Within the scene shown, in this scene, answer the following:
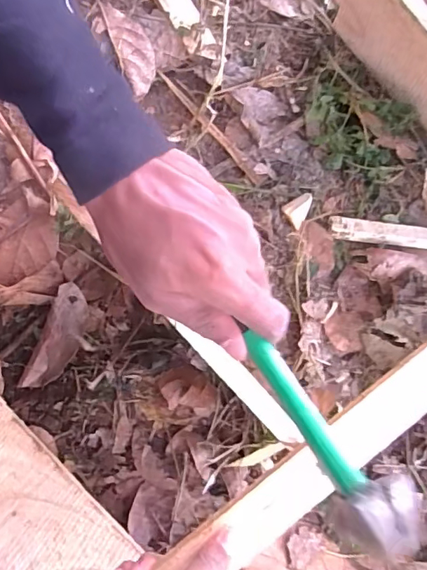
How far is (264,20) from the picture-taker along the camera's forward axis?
0.54m

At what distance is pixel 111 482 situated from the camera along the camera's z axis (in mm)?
467

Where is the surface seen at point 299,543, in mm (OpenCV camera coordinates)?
(77, 235, 476)

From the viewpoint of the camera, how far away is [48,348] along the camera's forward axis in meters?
0.47

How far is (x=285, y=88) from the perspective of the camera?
0.53 metres

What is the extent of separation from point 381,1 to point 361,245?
8.95 inches

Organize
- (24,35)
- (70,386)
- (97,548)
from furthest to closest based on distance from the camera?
(70,386) > (97,548) > (24,35)

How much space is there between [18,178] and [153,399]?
0.27 m

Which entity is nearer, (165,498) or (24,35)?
(24,35)

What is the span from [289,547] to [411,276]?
28.1cm

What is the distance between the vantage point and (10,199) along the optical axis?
49.9 cm

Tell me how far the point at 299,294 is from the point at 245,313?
0.885 ft

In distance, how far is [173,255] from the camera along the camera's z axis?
246 millimetres

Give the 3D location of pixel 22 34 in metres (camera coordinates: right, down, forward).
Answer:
(-0.094, -0.124, 0.232)

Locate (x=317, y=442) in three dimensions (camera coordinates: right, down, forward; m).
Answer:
(0.053, 0.081, 0.268)

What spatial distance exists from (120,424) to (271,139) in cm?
32.6

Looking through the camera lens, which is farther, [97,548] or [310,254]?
[310,254]

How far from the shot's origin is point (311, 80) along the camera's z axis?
0.53 metres

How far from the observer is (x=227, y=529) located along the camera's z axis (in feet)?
1.20

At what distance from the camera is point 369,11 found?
0.47 meters

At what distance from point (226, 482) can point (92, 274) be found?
0.23 m

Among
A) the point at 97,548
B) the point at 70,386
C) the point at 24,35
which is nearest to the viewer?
the point at 24,35
